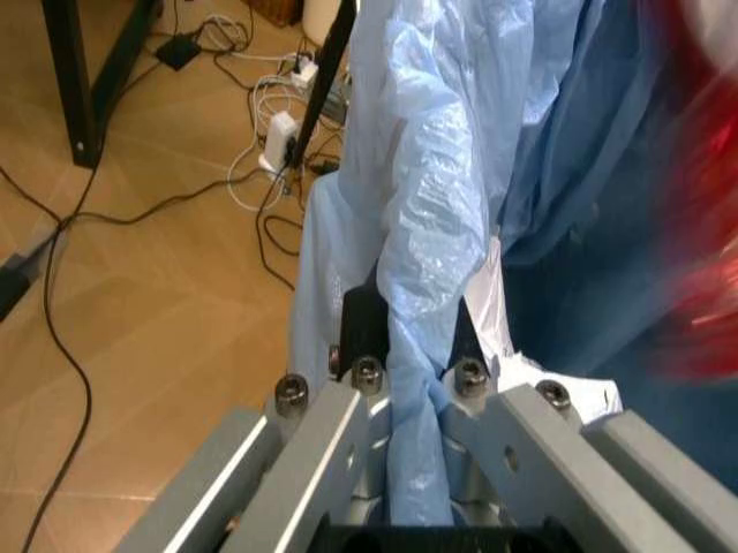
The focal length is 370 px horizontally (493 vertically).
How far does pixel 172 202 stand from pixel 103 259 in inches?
8.82

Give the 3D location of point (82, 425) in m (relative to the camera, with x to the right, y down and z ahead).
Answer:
(-0.582, 0.223, 0.750)

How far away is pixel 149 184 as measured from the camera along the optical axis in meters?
1.08

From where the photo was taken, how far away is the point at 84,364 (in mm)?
802

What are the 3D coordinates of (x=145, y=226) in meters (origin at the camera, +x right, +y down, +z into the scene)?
(-0.608, -0.110, 1.012)

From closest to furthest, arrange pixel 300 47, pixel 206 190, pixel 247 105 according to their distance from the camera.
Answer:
pixel 206 190 → pixel 247 105 → pixel 300 47

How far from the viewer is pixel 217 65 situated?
145.2cm

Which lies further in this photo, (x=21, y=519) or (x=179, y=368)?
(x=179, y=368)

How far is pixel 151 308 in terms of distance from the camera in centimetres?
91.4

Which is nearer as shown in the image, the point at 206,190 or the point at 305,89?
the point at 206,190

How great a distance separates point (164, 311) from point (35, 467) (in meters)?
0.33

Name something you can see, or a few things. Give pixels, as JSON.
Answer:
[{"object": "crinkled light-blue bag", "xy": [426, 196]}]

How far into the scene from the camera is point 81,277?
0.89 meters

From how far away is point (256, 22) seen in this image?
5.583ft

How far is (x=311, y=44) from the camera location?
177.1 cm

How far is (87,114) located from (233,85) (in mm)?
585

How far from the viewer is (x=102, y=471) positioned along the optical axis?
2.389 ft

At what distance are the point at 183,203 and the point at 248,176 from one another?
0.22 metres
